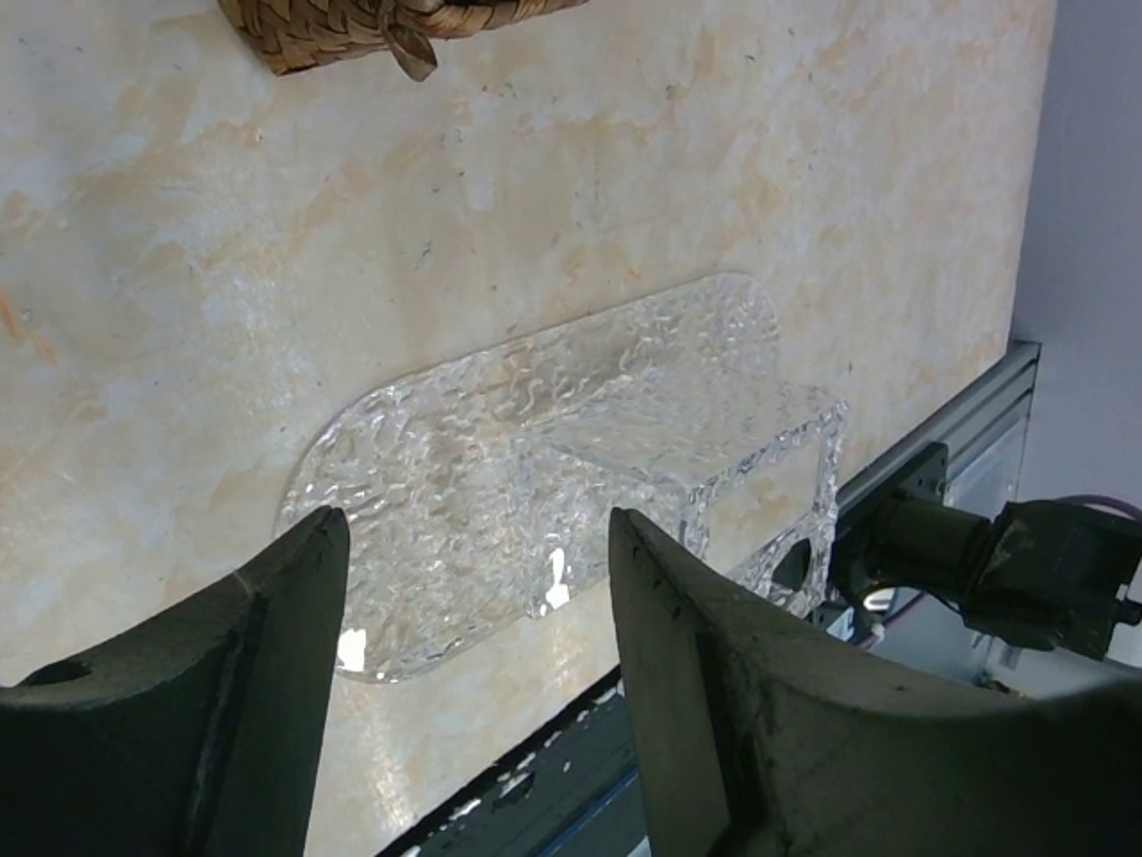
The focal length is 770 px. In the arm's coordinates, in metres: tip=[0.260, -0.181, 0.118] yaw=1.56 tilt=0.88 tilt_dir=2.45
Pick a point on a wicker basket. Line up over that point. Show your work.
Wicker basket: at (304, 34)
Where the gripper would land: (257, 425)
Error right in the picture ≈ 0.004 m
Error up in the picture ≈ 0.104 m
Picture right, in the arm's axes = (cos(yaw), sin(yaw)) = (cos(1.56), sin(1.56)) = (0.011, 1.000)
Picture up, in the arm's axes = (-sin(yaw), cos(yaw)) = (-1.000, 0.011)
Move = error right × picture right + error up × picture up = 0.004 × (0.011, 1.000) + 0.104 × (-1.000, 0.011) = (-0.104, 0.005) m
New position = tip + move = (0.260, -0.181) + (-0.104, 0.005) = (0.156, -0.176) m
Length of the move = √((-0.104)² + 0.005²) = 0.104 m
Lined up before moving (within 0.02 m)? 0.104 ≥ 0.02, so no
